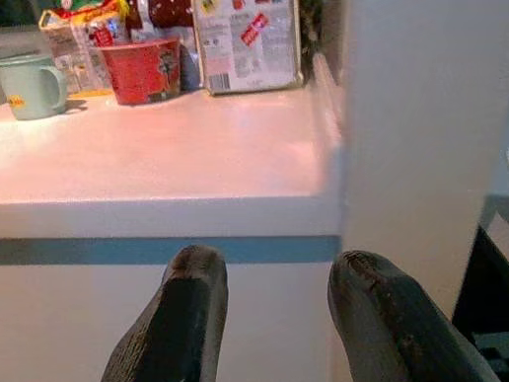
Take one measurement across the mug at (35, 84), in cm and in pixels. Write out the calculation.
True size ≈ 8.3 cm
Endpoints: (5, 92), (66, 77)
Size in pixels = √((66 - 5)² + (92 - 77)²) = 63 px
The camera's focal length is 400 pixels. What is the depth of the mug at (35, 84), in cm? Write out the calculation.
Distance = focal length × true size / size in pixels = 400 × 8.3 / 63 = 52.7 cm
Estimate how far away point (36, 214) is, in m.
0.306
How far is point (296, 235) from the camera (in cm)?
27.6
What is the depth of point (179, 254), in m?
0.095
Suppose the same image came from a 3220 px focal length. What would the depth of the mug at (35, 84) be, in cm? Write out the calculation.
Distance = focal length × true size / size in pixels = 3220 × 8.3 / 63 = 424.2 cm
